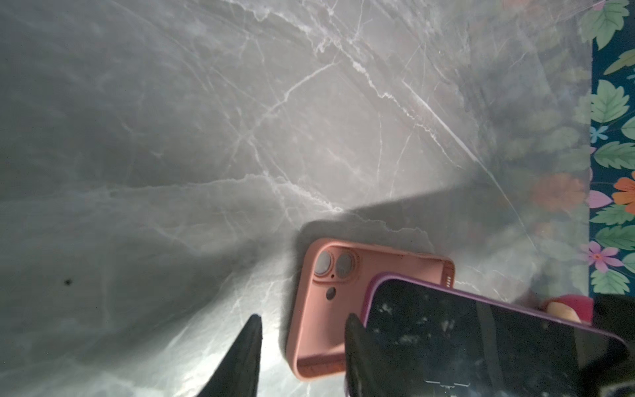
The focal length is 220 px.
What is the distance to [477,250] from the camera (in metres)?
0.230

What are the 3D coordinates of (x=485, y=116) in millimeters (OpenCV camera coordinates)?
(188, -82, 230)

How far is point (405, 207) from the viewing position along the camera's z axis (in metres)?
0.173

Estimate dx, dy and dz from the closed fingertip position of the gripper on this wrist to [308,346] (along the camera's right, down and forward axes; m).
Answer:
(0.003, 0.031, 0.039)

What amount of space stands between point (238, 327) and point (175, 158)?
84 mm

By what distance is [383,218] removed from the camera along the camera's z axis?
16.2 cm

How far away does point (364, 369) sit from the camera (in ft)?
0.223

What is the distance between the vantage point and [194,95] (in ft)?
0.335

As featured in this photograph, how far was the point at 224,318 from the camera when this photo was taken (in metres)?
0.112

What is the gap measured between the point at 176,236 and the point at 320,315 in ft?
0.301

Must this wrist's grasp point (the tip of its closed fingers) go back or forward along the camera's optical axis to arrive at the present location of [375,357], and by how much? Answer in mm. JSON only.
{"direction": "back", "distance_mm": 24}

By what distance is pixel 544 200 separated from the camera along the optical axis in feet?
1.053

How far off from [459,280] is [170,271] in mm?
244

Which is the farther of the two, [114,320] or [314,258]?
[314,258]

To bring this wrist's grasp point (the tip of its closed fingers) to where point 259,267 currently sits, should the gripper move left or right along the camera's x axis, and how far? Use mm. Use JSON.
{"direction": "left", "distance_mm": 24}

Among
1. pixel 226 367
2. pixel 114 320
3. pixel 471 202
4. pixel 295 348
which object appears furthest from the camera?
pixel 471 202

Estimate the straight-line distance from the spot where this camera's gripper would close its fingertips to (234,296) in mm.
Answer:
41

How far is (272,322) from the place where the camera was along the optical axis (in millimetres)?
124

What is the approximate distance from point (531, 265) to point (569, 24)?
35.8cm

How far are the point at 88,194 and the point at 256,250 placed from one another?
2.82 inches

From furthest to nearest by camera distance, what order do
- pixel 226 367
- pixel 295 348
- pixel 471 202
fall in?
pixel 471 202, pixel 295 348, pixel 226 367

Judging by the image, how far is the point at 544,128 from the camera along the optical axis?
0.313 meters

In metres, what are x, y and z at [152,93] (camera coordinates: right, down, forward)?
(-0.065, -0.043, 0.095)

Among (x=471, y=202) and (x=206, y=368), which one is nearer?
(x=206, y=368)

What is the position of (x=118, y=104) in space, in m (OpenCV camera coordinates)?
(-0.075, -0.037, 0.090)

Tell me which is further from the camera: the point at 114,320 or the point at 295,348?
the point at 295,348
